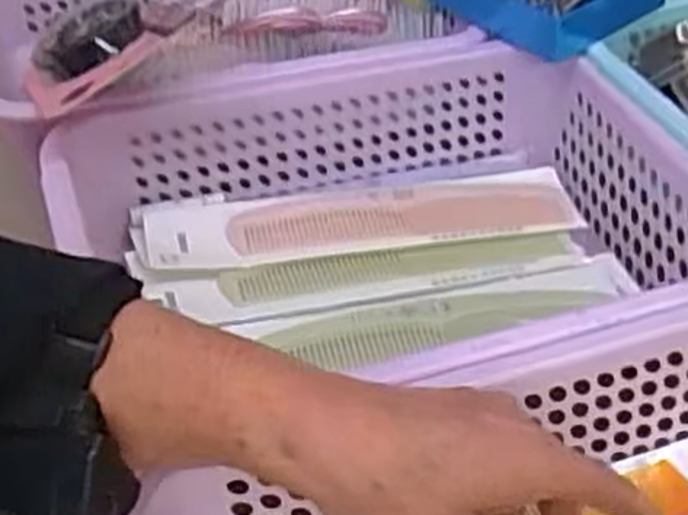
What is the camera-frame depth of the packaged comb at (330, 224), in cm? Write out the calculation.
Opposite edges: (131, 243), (570, 204)
Physical size across the view ~ 26.3 cm
Apparent size = sqrt((570 - 131)**2 + (243 - 204)**2) = 441 px
Focal length ~ 1000 px
Distance from the camera = focal length * physical size / apparent size = 1000 * 26.3 / 441 = 59.6 cm
